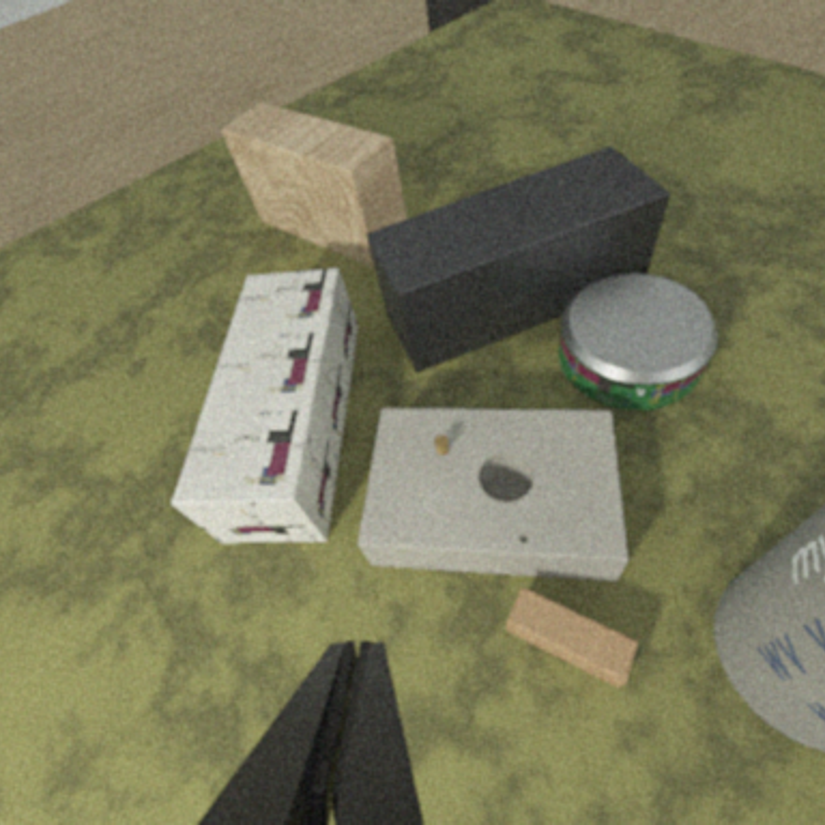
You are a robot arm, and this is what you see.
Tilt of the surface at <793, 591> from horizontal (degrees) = 90
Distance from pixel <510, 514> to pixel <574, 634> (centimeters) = 6
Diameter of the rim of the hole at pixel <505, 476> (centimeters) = 3
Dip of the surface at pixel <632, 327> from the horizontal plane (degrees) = 0
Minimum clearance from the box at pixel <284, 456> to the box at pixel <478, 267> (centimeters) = 2
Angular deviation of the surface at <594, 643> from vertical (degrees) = 90
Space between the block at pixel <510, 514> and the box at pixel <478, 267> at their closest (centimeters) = 5
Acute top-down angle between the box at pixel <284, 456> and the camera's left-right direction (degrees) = 87
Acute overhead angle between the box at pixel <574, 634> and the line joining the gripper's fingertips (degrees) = 30
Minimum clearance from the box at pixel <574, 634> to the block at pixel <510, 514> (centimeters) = 1
